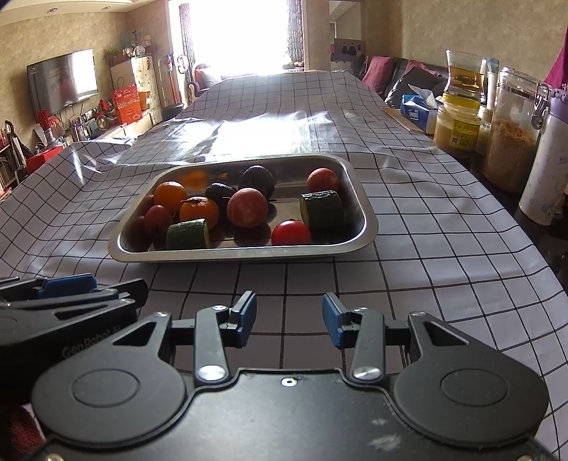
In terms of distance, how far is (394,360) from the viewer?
0.144 meters

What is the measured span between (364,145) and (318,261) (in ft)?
0.871

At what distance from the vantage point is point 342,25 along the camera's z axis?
3269mm

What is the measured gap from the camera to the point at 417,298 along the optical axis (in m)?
0.189

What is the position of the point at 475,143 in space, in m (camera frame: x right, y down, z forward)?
(0.335, -0.161, 0.376)

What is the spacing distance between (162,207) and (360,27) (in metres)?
4.507

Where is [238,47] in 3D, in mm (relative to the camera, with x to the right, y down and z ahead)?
(-867, -3053, 3533)

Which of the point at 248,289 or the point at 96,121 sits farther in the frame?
the point at 96,121

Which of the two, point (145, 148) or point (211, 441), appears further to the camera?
point (145, 148)

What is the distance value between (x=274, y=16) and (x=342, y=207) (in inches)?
176.95

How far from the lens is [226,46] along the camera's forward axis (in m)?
3.510

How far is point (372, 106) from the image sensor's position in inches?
26.09

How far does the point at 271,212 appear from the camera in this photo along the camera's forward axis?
0.949 feet

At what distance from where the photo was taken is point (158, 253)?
19.8cm

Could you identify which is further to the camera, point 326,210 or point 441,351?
point 326,210

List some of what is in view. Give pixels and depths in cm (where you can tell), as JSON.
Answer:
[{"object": "white bottle", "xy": [543, 170]}, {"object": "tall glass container", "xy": [511, 131]}, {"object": "reddish apple", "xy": [247, 207], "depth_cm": 24.8}, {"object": "tissue box", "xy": [417, 110], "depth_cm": 50.1}, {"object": "steel tray", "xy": [234, 254], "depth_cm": 19.2}]

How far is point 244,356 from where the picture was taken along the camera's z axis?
0.162m

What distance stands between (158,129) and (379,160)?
0.593 m
